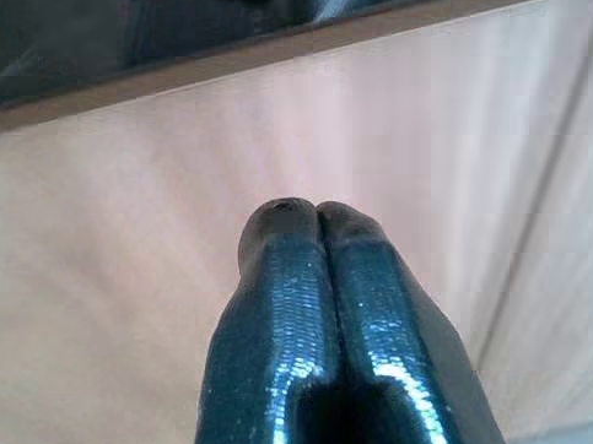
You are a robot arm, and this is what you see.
- Distance from camera to pixel [141, 345]: does it exceed 70cm?
- No
- Distance from camera to pixel [323, 222]: does it exceed 3.8cm?
- Yes
- Distance from camera to pixel [524, 168]: does it exceed 60cm?
- No
- Distance from camera to pixel [134, 410]: does it exceed 57cm?
- No
- Distance from camera to pixel [544, 149]: does it exceed 30cm?
- No
